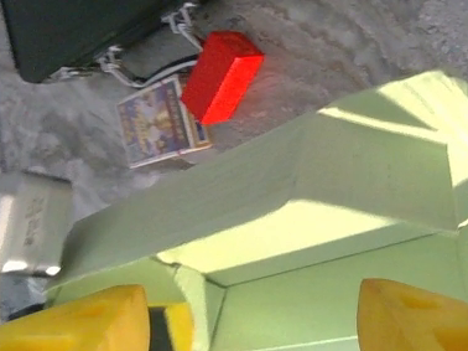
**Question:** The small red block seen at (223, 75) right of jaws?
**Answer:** No.

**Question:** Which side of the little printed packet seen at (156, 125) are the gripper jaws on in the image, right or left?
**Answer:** Right.

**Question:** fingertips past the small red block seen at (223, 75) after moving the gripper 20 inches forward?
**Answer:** Yes.

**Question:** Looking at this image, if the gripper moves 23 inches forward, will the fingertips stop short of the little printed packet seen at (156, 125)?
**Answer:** No.

